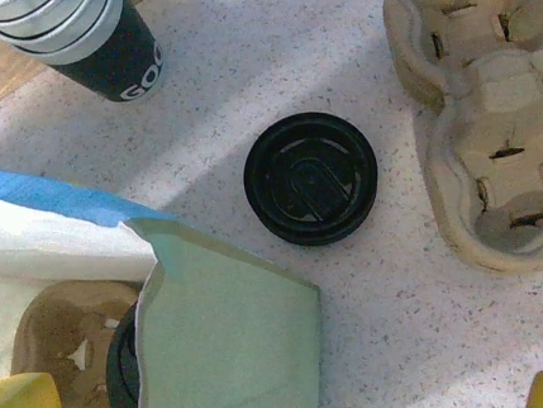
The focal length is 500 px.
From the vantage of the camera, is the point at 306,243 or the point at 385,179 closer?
the point at 306,243

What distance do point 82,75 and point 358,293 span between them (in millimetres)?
252

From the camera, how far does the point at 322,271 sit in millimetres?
357

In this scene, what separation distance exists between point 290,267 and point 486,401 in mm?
157

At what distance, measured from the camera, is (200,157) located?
1.320 feet

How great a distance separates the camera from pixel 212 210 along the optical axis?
38.9 cm

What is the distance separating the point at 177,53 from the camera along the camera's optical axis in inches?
17.00

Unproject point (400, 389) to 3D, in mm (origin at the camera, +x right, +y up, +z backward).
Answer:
(86, -124, -325)

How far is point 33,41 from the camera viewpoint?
30.8cm

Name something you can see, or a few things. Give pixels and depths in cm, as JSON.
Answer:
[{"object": "dark cup", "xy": [124, 63], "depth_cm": 36.8}]

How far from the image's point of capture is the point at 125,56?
14.34 inches

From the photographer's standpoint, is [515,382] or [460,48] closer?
[515,382]

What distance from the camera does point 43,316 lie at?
1.144ft

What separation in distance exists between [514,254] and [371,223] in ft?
0.380

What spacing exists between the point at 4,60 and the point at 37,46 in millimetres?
138

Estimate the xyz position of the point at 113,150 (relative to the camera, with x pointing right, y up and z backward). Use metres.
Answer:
(-0.134, 0.045, -0.423)

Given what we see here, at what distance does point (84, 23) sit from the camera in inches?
12.40

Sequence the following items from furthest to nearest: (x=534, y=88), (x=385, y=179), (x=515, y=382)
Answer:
1. (x=385, y=179)
2. (x=515, y=382)
3. (x=534, y=88)
